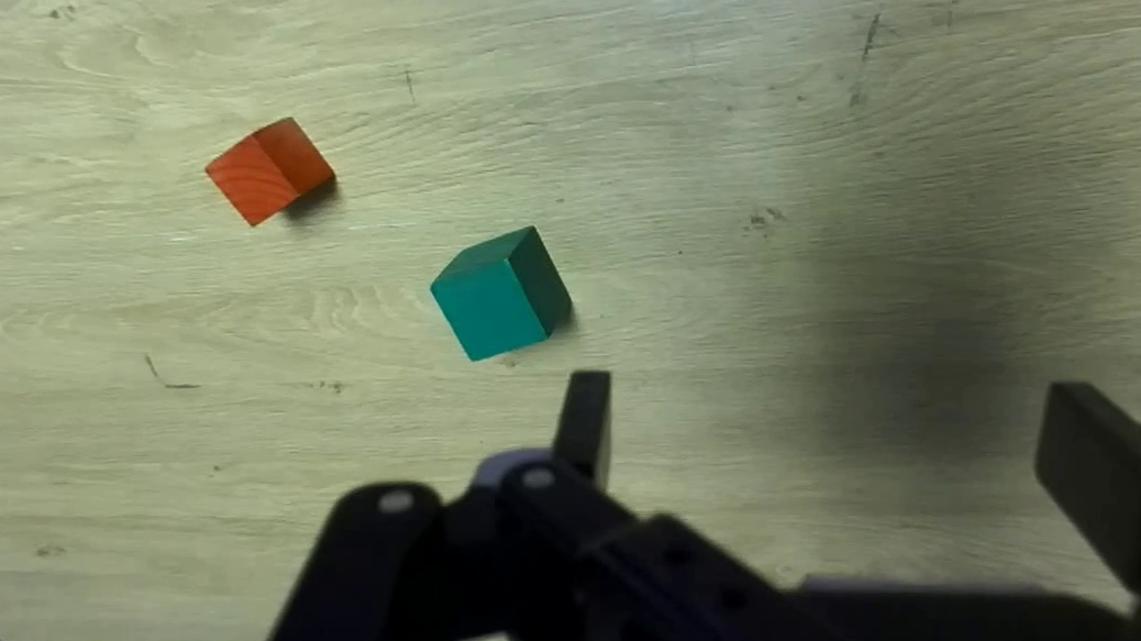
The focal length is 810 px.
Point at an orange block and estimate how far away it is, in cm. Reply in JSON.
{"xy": [269, 172], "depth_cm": 42.1}
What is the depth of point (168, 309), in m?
0.511
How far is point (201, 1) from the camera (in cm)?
41.5
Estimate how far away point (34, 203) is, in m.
0.486
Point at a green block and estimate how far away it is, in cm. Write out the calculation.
Pixel: (499, 294)
Edges: (449, 322), (556, 269)
Size in the image = √((556 − 449)² + (322 − 269)²) = 119 px
Physical size ≈ 6.6 cm
Distance from the camera = focal length × physical size ÷ size in the image = 810 × 6.6 ÷ 119 = 44.9 cm
